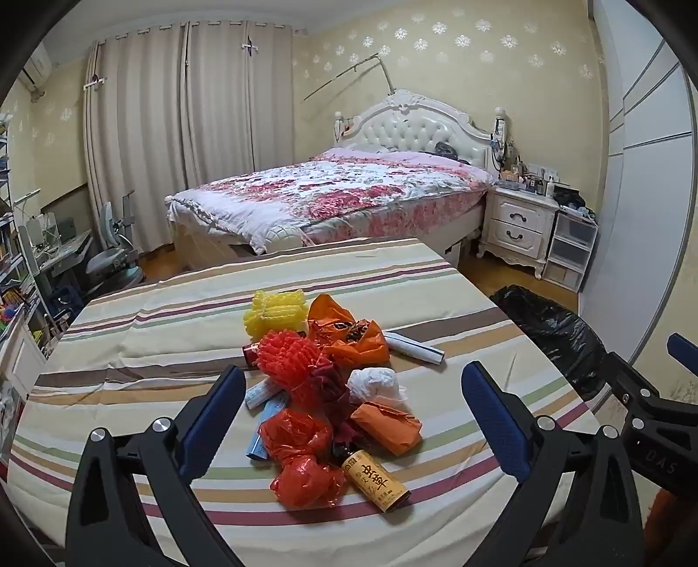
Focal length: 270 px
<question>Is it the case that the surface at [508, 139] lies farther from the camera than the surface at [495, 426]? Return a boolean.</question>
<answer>true</answer>
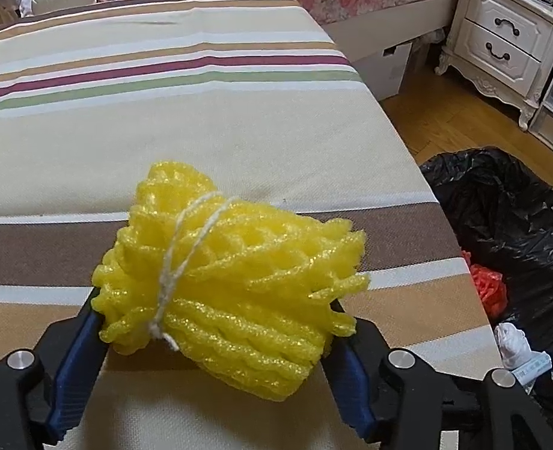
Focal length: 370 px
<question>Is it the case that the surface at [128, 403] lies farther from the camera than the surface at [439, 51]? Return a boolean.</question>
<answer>false</answer>
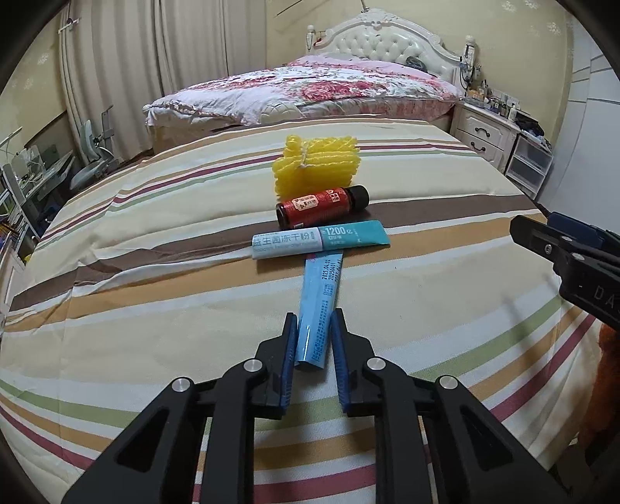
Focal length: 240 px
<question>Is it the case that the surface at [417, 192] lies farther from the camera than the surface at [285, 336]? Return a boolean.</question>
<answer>true</answer>
